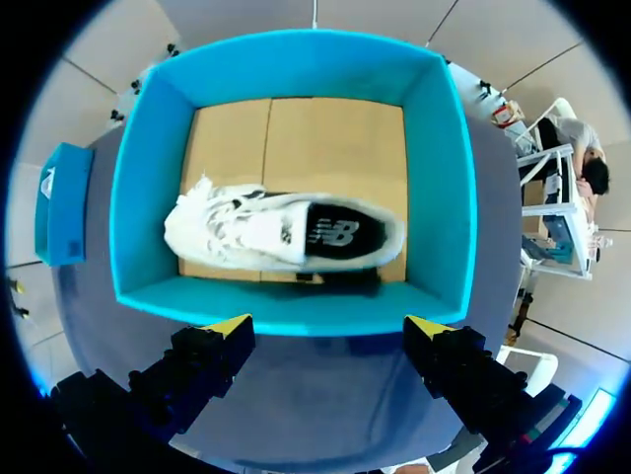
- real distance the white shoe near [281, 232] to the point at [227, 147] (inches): 7.9
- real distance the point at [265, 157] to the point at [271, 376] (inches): 13.8
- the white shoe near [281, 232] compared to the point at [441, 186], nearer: white shoe near [281, 232]
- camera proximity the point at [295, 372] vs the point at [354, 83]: point at [354, 83]
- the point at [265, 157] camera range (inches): 10.6
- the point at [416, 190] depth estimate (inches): 10.2
